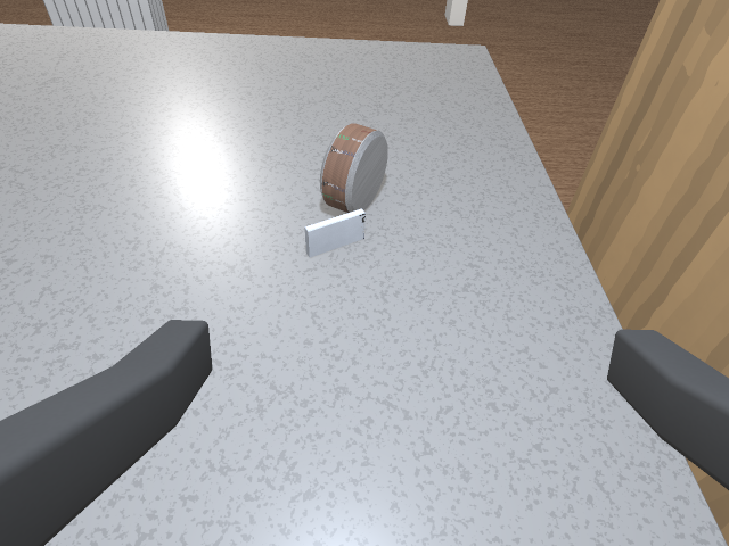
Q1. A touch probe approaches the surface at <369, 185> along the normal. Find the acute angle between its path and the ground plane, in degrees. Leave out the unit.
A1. 0

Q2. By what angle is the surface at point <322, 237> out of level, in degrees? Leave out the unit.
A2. 90

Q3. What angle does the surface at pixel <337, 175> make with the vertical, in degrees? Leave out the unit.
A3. 23

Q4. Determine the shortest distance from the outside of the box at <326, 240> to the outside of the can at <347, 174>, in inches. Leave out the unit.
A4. 0.5

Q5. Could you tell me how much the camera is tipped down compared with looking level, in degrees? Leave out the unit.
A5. 45

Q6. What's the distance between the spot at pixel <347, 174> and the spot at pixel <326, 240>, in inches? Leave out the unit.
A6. 2.5

